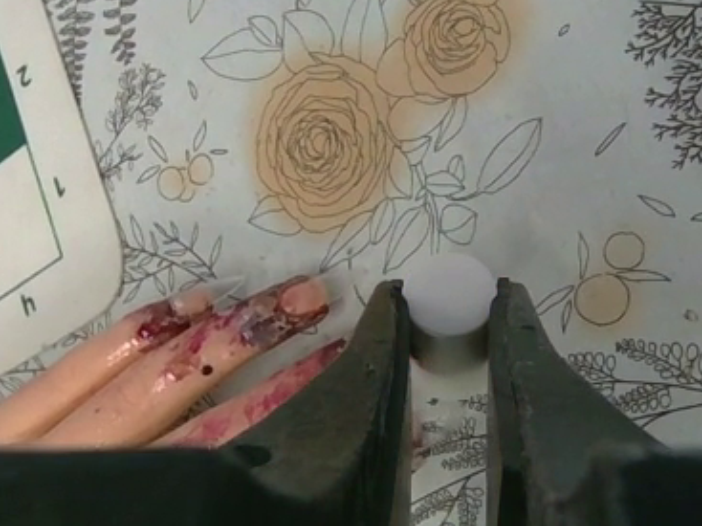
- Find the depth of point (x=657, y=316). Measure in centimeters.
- approximately 16.1 cm
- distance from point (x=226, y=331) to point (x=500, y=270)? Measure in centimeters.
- approximately 6.3 cm
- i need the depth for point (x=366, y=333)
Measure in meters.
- approximately 0.116 m
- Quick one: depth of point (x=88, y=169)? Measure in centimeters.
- approximately 24.2 cm
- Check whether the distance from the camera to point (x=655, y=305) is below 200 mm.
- yes
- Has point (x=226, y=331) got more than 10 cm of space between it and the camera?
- yes
